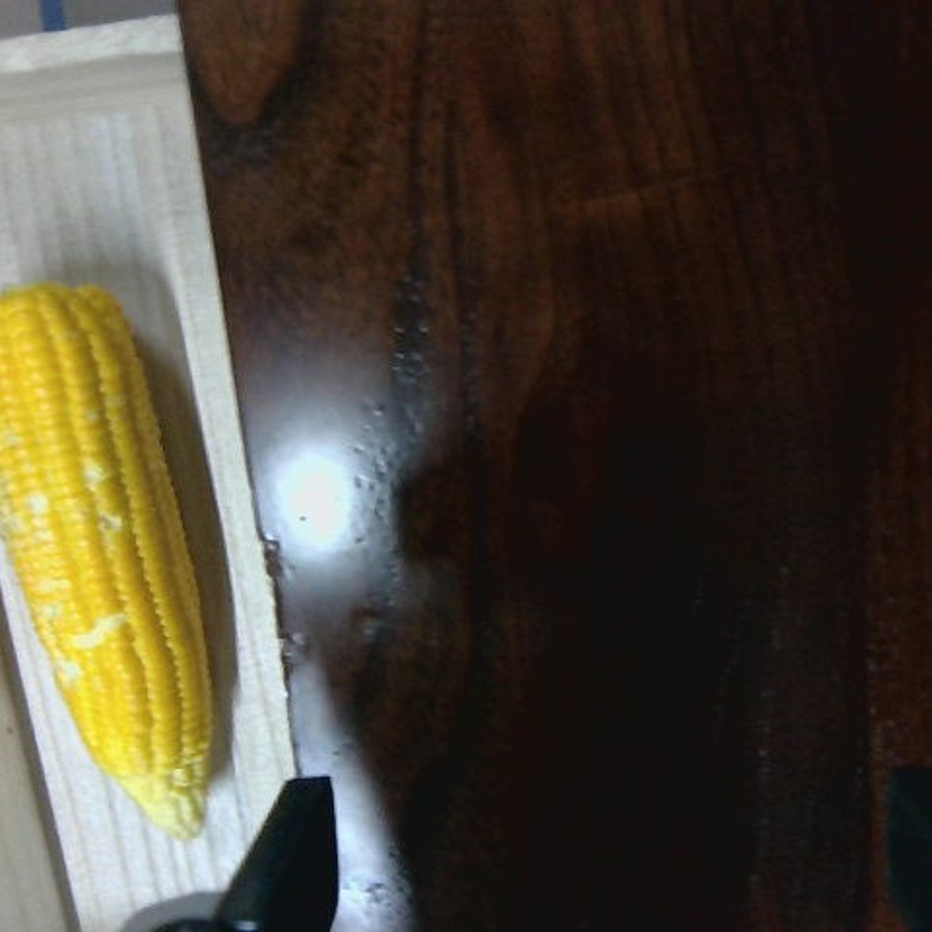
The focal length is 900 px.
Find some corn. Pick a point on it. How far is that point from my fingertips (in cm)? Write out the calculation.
Where the fingertips would meet: at (603, 792), depth ≈ 16.0 cm
Corn: at (47, 364), depth ≈ 25.2 cm
Forward = object depth - fingertip depth = 25.2 - 16.0 = 9.2 cm
Right of the fingertips ≈ -14.8 cm
Down from the fingertips ≈ -8.7 cm
Total distance = √(forward² + right² + down²) = √(9.2² + (-14.8)² + (-8.7)²) = 19.5 cm
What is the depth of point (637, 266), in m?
0.207
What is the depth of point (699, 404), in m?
0.213
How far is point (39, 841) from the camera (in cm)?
33.2
